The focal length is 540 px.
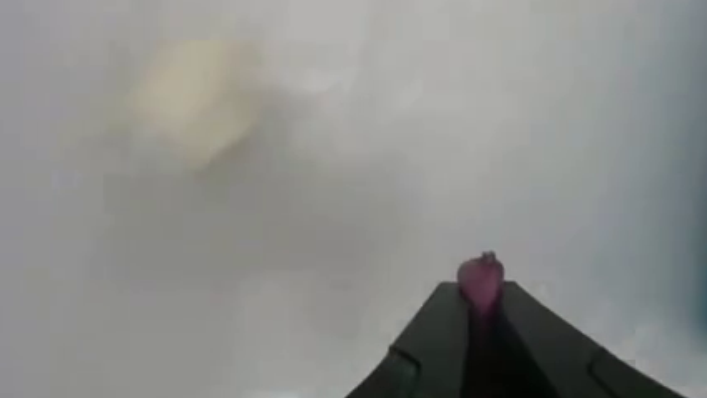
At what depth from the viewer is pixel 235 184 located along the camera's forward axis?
16.8 cm

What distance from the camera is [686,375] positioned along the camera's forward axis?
0.210 metres

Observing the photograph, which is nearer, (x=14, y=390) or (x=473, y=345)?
(x=473, y=345)

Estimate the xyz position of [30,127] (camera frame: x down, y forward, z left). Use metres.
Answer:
(-0.019, 0.157, 0.086)

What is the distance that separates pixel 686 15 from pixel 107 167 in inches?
8.06

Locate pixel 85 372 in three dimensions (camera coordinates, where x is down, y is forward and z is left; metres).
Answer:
(0.051, 0.168, 0.078)

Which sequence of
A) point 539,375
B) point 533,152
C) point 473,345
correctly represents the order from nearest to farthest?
point 539,375, point 473,345, point 533,152

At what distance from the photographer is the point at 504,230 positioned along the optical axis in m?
0.186

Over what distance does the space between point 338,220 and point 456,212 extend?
1.60 inches

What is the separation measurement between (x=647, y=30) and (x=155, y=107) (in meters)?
0.170

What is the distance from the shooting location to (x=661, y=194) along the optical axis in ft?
0.642

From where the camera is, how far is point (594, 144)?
0.616 ft

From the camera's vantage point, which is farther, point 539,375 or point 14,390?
point 14,390

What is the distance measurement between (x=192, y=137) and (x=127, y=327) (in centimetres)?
6.0

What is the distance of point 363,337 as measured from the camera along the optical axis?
0.182m

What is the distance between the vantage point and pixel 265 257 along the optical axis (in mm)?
173

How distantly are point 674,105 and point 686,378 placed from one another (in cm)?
11.6

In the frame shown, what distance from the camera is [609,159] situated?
190 mm

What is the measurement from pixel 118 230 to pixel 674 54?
0.657ft

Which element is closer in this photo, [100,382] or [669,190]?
[100,382]

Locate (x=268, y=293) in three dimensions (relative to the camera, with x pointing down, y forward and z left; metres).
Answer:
(0.030, 0.174, 0.026)

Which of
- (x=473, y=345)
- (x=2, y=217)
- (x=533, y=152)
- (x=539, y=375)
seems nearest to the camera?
(x=539, y=375)

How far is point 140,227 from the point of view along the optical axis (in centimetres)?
16.5
